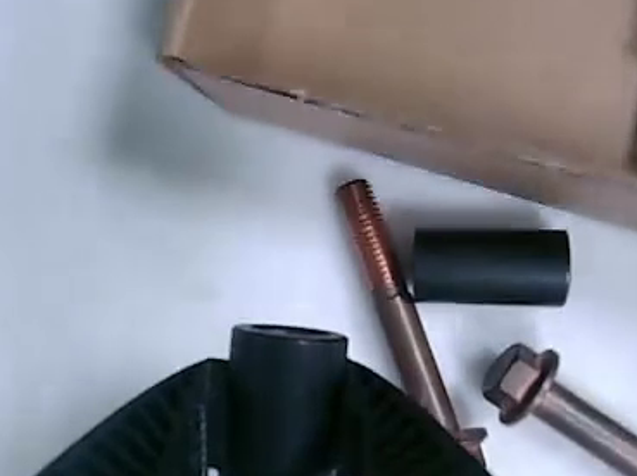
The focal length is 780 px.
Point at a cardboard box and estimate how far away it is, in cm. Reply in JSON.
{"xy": [463, 18], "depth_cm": 19.0}
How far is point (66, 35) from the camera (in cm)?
20.2
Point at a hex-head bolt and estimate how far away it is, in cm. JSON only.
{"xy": [636, 457], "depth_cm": 17.7}
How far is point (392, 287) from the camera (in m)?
0.187
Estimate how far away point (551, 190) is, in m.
0.167
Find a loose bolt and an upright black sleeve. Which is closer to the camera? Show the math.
Loose bolt: at (397, 307), depth ≈ 18.7 cm
Upright black sleeve: at (277, 457), depth ≈ 12.8 cm
Comparison: 12.8 < 18.7
Answer: upright black sleeve
